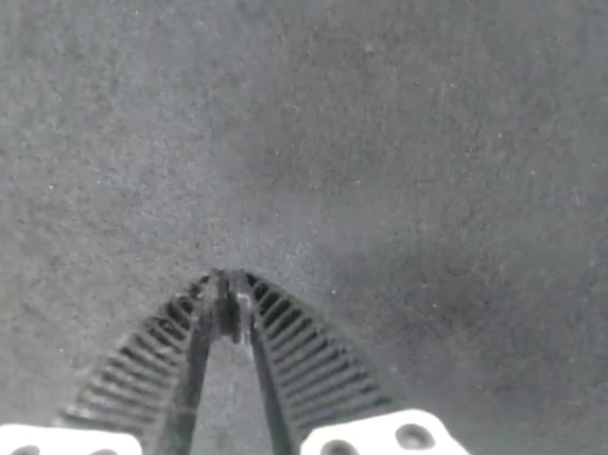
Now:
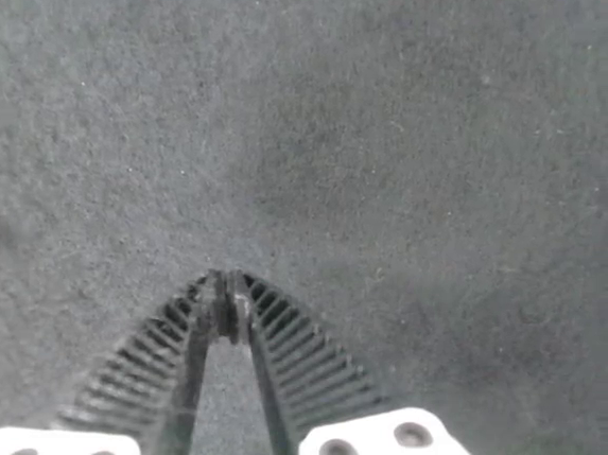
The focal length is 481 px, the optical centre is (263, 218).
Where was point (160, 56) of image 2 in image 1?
[57, 77]
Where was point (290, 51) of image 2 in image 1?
[177, 52]
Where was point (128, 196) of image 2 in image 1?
[53, 212]
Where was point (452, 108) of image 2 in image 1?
[342, 81]
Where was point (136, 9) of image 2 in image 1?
[27, 37]
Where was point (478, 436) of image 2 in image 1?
[427, 391]
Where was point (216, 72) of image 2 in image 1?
[112, 83]
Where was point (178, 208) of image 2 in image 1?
[101, 216]
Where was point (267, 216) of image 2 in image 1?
[186, 211]
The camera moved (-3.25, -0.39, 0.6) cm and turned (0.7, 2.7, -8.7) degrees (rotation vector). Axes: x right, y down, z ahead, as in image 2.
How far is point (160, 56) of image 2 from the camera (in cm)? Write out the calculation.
In image 1: (57, 77)
Lens distortion: small
Corrected for the turn = (57, 77) rotated by (-0.7, -2.7, 8.7) degrees = (54, 49)
Parallax in x = 54 - 160 = -106 px
Pixels from centre = 54 - 263 = -209 px
Depth = (focal length * move right - pixels from centre * move ahead) / parallax = (481 * (-3.25) - (-209) * 0.6) / (-106) = (-1563.25 - (-125.4)) / (-106) = -1437.85 / (-106) = 13.6 cm
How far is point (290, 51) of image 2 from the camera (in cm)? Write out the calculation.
In image 1: (177, 52)
Lens distortion: small
Corrected for the turn = (177, 52) rotated by (-0.7, -2.7, 8.7) degrees = (180, 44)
Parallax in x = 180 - 290 = -110 px
Pixels from centre = 180 - 263 = -83 px
Depth = (focal length * move right - pixels from centre * move ahead) / parallax = (481 * (-3.25) - (-83) * 0.6) / (-110) = (-1563.25 - (-49.8)) / (-110) = -1513.45 / (-110) = 13.8 cm
